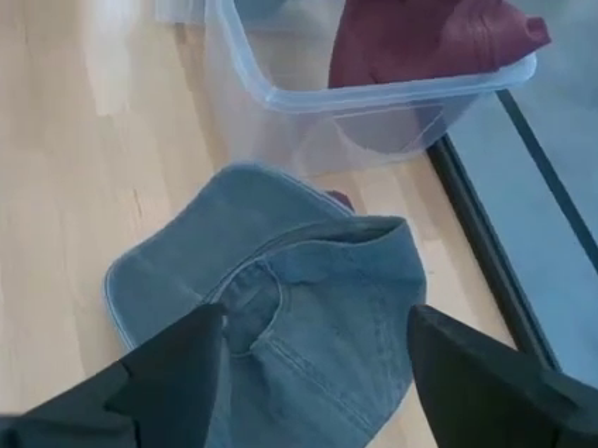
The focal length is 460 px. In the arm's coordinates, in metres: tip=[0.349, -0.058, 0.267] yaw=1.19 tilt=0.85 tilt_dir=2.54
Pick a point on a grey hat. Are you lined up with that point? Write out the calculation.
Grey hat: pixel (277, 354)
Where the gripper would land if lowered straight down: (205, 432)
Gap right in the picture ≈ 0.041 m
Gap up in the picture ≈ 0.048 m
Picture right, in the arm's axes = (cos(yaw), sin(yaw)) = (cos(1.19), sin(1.19)) = (0.372, 0.928)
Picture up, in the arm's axes = (-sin(yaw), cos(yaw)) = (-0.928, 0.372)
Move = gap right * picture right + gap up * picture up = 0.041 * (0.372, 0.928) + 0.048 * (-0.928, 0.372) = (-0.029, 0.056) m
Goal = tip + move = (0.349, -0.058) + (-0.029, 0.056) = (0.320, -0.002) m
Distance to move = sqrt((-0.029)^2 + 0.056^2) = 0.063 m
Lined up (within 0.02 m)? 0.063 >= 0.02, so no
